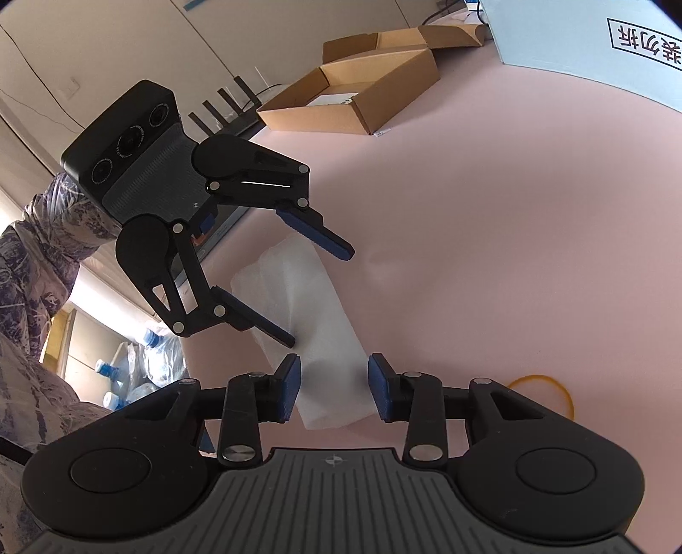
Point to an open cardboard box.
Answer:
[354,94]

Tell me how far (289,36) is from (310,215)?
1.634 m

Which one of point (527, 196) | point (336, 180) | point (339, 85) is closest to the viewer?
point (527, 196)

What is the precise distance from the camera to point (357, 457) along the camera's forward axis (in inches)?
2.10

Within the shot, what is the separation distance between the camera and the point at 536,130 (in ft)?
0.715

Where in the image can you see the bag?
(328,315)

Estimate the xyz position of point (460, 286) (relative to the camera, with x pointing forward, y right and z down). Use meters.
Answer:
(0.182, 0.078, 0.001)

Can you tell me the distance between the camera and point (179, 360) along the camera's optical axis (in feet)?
2.973

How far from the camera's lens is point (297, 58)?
1.353 metres

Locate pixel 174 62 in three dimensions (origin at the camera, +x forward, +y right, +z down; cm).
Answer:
(106.6, -71.3, -101.8)

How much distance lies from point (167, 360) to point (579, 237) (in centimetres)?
105.2

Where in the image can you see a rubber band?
(541, 386)

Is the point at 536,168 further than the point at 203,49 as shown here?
No

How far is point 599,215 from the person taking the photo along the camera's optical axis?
5.87 inches

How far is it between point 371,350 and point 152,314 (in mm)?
1122

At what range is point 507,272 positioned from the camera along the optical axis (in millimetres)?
169

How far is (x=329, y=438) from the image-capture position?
0.550ft

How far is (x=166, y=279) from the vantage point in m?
0.178

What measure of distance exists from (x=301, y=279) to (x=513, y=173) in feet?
0.613

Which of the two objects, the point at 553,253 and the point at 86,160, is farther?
the point at 553,253
